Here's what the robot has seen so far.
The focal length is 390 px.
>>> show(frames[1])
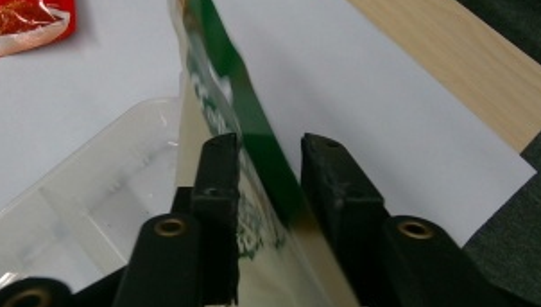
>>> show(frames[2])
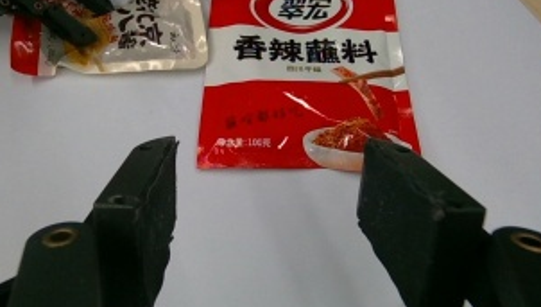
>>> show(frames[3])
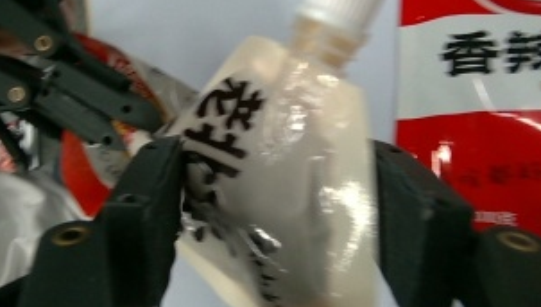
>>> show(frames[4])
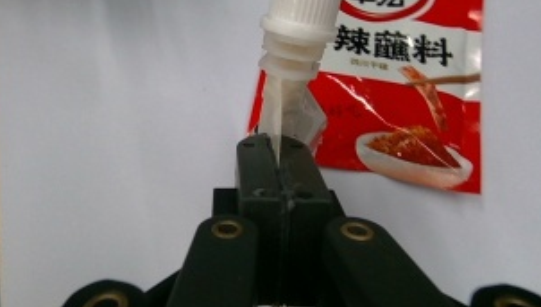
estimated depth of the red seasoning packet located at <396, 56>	29.0 cm
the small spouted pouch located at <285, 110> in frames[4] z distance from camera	12.5 cm
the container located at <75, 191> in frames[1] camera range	22.2 cm
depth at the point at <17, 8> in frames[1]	26.7 cm
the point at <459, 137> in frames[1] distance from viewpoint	28.9 cm
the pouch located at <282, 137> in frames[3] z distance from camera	9.0 cm
